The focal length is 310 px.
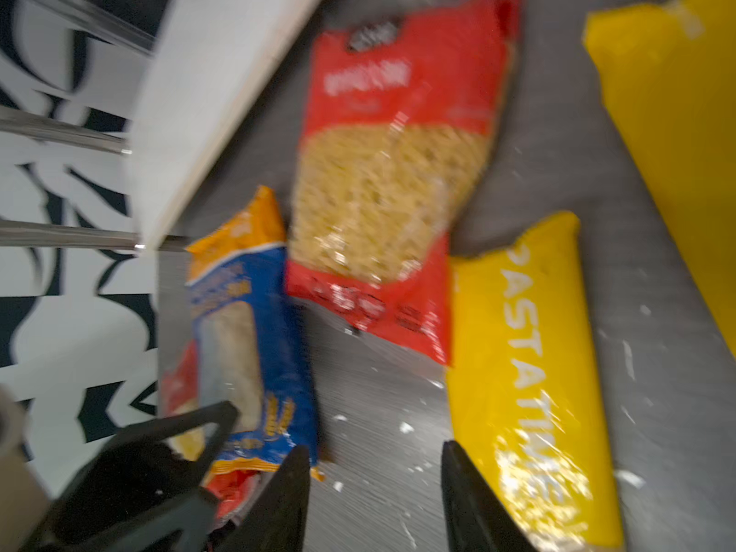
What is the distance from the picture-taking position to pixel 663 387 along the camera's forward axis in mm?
141

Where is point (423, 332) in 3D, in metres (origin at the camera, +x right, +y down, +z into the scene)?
(0.036, 0.034, 0.199)

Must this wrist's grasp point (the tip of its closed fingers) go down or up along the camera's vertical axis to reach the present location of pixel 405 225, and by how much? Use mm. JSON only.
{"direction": "up", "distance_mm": 82}

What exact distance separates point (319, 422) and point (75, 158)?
647mm

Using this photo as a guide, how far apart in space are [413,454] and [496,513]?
19.3 cm

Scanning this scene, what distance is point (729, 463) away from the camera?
0.127m

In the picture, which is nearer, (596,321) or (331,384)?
(596,321)

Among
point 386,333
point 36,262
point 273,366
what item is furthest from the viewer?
point 36,262

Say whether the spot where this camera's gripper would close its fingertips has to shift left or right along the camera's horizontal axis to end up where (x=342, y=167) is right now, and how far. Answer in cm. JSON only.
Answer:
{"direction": "left", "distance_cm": 2.4}

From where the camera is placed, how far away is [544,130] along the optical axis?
0.175 metres

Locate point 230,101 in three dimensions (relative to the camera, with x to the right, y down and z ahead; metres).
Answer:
(-0.126, -0.150, 0.293)

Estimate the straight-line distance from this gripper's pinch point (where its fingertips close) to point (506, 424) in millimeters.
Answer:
103

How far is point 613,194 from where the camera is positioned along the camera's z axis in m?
0.154

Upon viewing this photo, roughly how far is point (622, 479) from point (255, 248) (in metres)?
0.315

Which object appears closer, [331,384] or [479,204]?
[479,204]

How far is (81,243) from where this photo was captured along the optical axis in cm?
42.5

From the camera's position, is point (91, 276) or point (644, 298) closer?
point (644, 298)

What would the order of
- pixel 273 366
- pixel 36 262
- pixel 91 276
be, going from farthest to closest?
pixel 91 276 → pixel 36 262 → pixel 273 366

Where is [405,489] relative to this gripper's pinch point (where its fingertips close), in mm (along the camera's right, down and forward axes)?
(25, 107, 148)

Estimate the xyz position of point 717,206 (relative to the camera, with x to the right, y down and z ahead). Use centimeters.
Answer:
(13.5, -2.5, 11.3)

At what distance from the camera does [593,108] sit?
0.159 metres

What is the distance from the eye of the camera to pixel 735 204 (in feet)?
0.360

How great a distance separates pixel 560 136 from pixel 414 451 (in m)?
0.223

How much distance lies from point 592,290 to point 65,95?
2.713 ft

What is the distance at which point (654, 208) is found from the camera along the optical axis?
0.471 ft

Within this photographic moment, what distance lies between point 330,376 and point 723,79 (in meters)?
0.302

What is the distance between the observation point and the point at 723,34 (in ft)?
0.363
